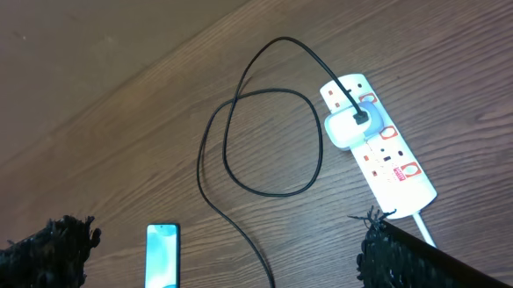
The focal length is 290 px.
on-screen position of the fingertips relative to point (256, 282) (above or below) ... Above
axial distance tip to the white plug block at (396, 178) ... 231 millimeters
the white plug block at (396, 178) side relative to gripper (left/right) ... Right
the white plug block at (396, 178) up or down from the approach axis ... Down
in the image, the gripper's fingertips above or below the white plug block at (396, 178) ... Below
